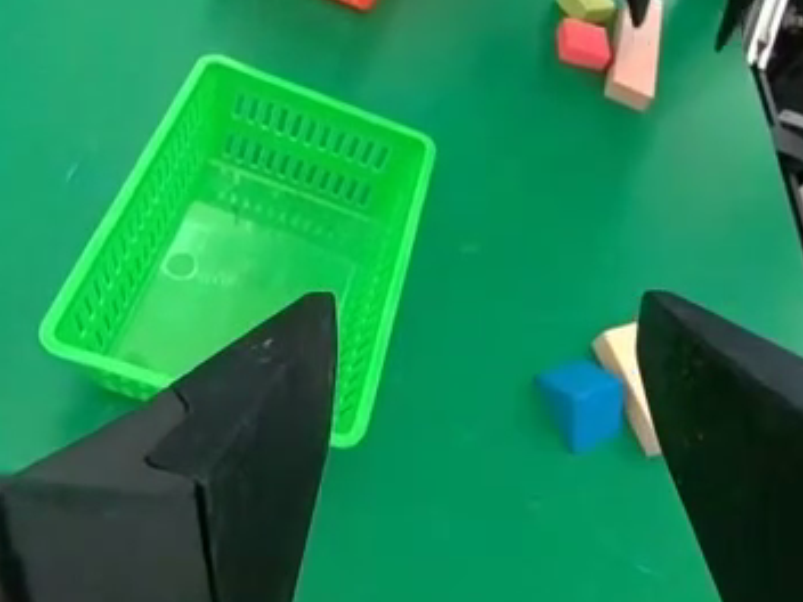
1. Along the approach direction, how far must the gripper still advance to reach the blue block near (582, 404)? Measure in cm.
18.3 cm
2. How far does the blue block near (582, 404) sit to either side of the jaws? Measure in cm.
6.2 cm right
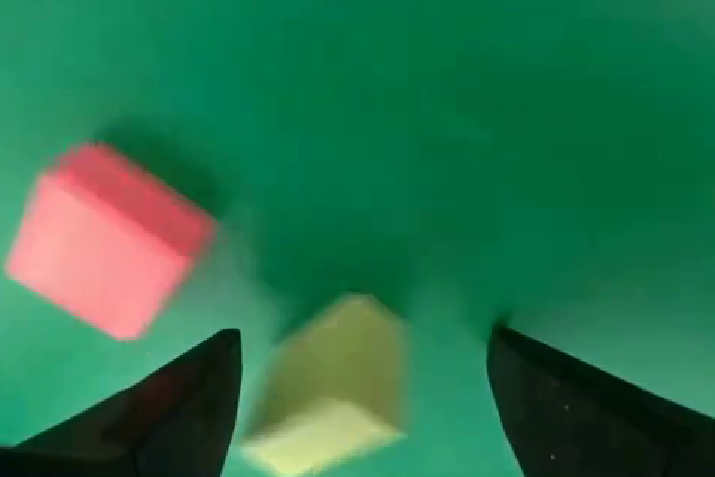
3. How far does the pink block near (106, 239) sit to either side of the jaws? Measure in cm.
5.1 cm left
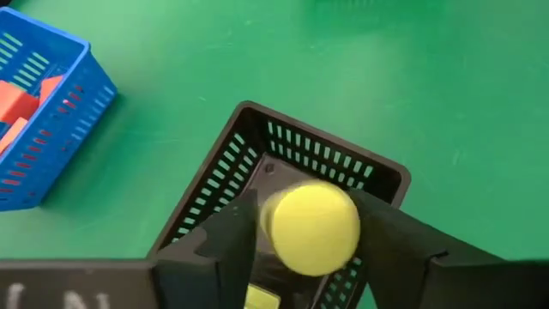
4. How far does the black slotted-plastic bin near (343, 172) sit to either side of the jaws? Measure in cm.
3.3 cm right
